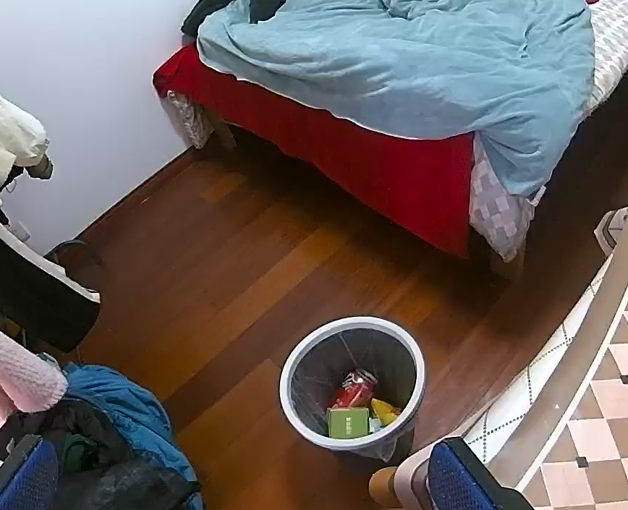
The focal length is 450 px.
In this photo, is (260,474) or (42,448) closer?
(42,448)

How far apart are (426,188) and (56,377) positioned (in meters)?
0.899

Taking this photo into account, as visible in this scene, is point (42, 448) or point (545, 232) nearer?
point (42, 448)

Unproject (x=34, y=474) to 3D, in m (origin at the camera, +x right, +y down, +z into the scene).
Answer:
(-0.066, 0.052, 0.083)

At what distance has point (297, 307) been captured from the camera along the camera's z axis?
1242 mm

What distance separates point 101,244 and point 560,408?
5.904 feet

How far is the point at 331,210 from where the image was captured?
1.493m

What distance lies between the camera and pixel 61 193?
5.537ft

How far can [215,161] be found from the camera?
1.952 m

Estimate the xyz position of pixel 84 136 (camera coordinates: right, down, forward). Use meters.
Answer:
(-0.933, -0.525, 1.656)

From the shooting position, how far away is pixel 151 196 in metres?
1.911

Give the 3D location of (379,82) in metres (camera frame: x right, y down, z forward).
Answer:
(0.150, -0.373, 0.913)

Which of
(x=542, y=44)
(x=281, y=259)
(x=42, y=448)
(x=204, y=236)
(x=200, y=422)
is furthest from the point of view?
(x=204, y=236)

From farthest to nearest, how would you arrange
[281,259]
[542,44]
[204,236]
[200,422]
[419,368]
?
[204,236], [281,259], [200,422], [542,44], [419,368]

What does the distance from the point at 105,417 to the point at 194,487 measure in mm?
233

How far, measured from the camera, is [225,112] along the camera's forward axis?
161.9 cm

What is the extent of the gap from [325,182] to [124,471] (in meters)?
1.184

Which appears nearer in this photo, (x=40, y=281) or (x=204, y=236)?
(x=40, y=281)

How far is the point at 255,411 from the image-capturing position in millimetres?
1045

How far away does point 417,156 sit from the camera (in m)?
0.990

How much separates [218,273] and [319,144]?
0.525 metres

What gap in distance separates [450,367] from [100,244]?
4.902ft

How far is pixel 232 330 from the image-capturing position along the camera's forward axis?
1.246m
